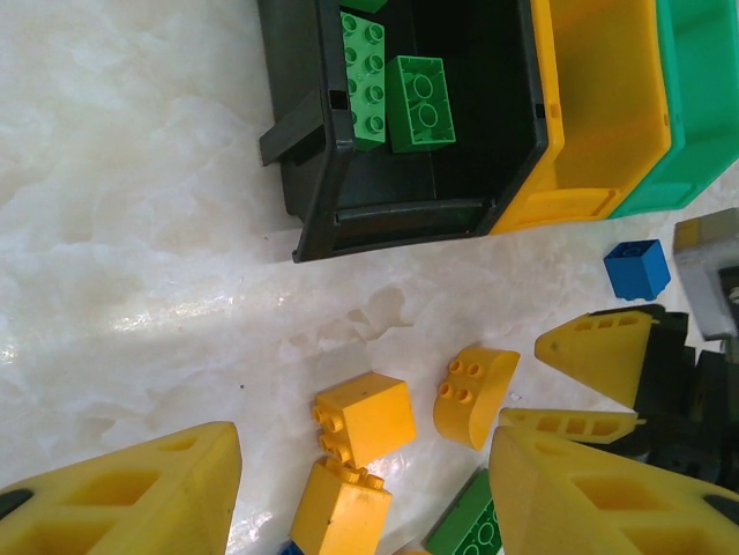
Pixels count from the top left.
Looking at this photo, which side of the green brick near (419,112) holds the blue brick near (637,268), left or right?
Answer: Right.
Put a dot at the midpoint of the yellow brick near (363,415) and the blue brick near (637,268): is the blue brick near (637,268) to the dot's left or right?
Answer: Right.
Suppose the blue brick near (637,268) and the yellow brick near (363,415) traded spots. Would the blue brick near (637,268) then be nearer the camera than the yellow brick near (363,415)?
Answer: Yes.
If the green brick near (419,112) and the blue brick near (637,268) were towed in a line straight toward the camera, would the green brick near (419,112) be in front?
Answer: Yes.
